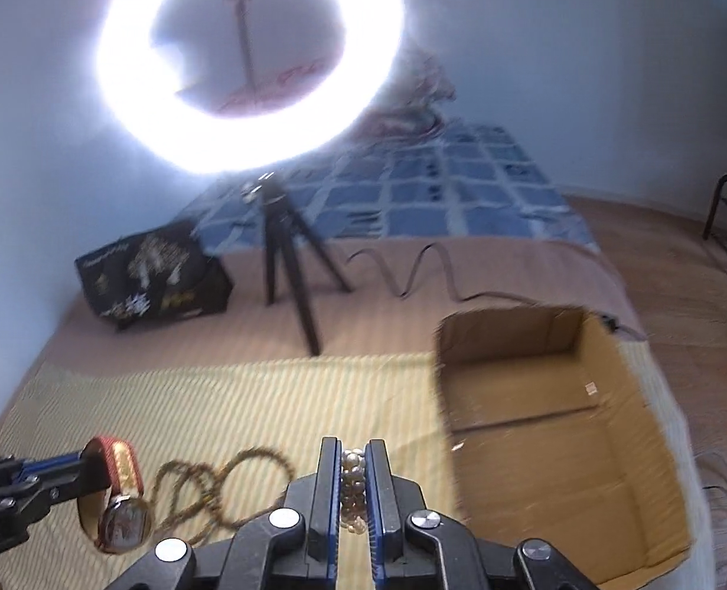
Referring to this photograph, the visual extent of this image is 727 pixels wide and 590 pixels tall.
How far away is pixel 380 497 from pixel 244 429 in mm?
285

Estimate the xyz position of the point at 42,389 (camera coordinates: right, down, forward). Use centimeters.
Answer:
(-51.5, 12.6, 40.1)

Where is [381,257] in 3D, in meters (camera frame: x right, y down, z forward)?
(0.027, -0.056, 0.545)

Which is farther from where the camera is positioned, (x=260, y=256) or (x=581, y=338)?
(x=260, y=256)

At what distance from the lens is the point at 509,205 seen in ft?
2.274

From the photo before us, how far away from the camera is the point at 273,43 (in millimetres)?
271

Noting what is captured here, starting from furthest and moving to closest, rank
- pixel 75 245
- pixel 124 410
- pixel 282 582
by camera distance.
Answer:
pixel 75 245
pixel 124 410
pixel 282 582

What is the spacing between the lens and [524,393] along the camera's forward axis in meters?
0.314

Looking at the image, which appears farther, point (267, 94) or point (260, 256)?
point (260, 256)

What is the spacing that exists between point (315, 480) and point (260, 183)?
0.325 metres

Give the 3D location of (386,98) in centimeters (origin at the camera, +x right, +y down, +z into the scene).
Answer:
(7.2, -58.1, 96.0)

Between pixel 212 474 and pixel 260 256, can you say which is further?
pixel 260 256

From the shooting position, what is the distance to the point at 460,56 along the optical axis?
1237mm

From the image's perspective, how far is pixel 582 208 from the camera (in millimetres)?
1375

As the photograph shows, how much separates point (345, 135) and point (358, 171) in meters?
0.211

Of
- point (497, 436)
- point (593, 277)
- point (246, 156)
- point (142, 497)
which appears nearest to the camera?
point (142, 497)

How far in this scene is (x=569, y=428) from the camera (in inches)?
10.92

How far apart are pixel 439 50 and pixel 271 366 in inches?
57.09

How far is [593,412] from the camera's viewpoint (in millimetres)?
284

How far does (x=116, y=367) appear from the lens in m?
0.427

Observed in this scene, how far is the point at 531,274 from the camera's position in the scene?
0.474m

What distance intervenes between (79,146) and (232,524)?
2.636 feet

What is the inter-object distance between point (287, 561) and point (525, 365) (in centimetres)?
33.2
